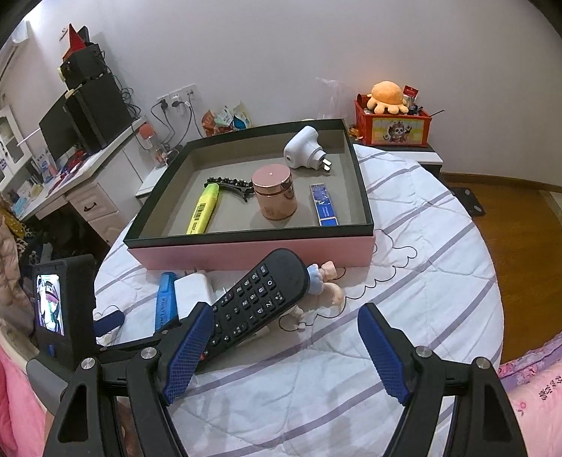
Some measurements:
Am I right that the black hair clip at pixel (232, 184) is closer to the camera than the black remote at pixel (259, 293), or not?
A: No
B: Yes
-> A
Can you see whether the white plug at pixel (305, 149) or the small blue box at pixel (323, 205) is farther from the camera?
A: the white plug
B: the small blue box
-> A
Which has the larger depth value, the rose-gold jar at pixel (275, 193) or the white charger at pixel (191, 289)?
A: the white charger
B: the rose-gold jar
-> B
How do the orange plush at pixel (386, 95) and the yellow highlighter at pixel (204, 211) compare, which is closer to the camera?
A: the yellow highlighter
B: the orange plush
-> A
